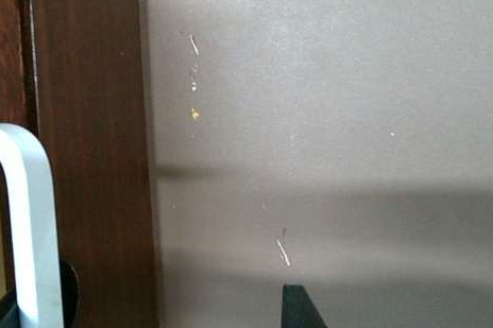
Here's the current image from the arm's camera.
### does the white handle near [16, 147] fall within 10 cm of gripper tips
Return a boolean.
true

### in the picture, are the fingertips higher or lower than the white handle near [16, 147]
lower

